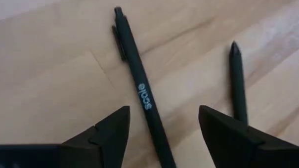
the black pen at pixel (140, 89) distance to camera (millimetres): 123
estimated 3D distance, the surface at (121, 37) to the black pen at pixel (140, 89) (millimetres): 46
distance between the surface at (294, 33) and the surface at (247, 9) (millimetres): 63
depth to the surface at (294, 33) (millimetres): 181
